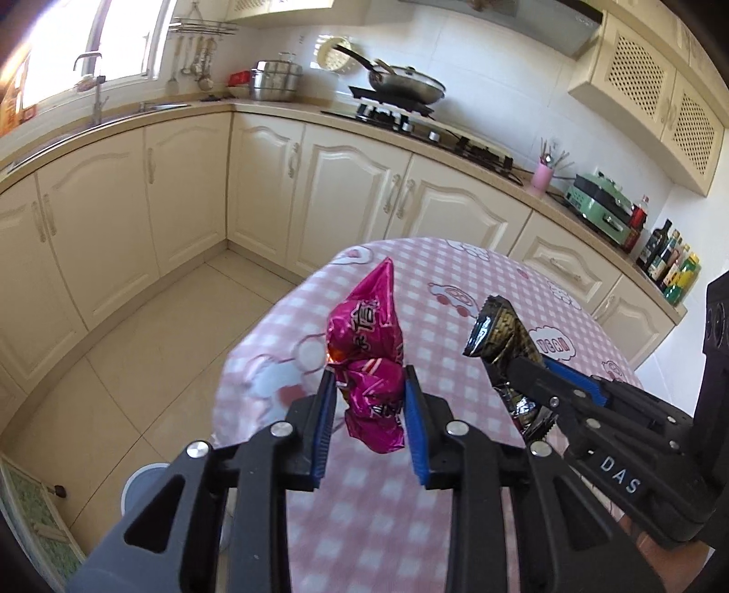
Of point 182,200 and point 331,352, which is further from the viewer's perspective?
point 182,200

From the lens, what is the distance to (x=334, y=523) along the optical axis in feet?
0.399

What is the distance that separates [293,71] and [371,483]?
1.648 metres

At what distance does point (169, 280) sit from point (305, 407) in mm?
1328

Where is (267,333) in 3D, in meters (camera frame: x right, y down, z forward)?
(-0.082, 0.024, 0.218)

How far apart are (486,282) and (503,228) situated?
1.749ft

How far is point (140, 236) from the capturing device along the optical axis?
80.2 cm

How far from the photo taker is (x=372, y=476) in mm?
149

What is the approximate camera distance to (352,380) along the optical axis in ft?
0.364

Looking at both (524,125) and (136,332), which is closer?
(136,332)

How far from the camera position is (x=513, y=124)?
980mm

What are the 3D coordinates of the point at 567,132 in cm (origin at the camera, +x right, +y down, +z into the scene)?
(93.3, -79.7, 87.3)

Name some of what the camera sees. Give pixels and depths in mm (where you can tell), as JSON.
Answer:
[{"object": "white round bin", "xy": [141, 483]}, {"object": "crumpled pink snack wrapper", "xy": [369, 346], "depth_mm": 113}, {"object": "dark wrapper", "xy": [499, 330], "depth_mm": 151}]

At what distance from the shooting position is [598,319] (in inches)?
29.92

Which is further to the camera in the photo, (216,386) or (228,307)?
(228,307)

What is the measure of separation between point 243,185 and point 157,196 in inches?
16.11

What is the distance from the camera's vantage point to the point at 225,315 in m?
1.077

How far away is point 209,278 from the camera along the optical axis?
3.923 feet
